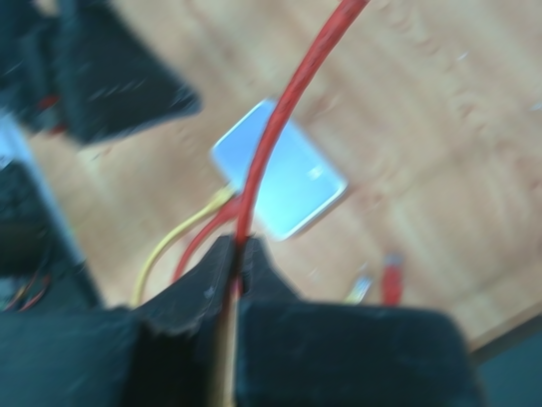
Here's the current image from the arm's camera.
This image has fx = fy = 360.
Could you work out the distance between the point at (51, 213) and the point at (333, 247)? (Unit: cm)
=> 30.9 cm
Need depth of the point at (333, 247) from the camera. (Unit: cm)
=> 30.9 cm
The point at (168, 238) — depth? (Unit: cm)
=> 34.7 cm
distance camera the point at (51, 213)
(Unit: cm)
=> 38.9 cm
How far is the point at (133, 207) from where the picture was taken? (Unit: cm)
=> 36.2 cm
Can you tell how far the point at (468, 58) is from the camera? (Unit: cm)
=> 28.9 cm
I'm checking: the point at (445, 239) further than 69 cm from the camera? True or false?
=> false
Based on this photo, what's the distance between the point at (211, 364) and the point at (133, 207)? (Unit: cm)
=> 32.4 cm
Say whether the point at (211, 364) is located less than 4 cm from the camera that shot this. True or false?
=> false
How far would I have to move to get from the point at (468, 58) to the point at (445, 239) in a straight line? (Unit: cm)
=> 14.1 cm
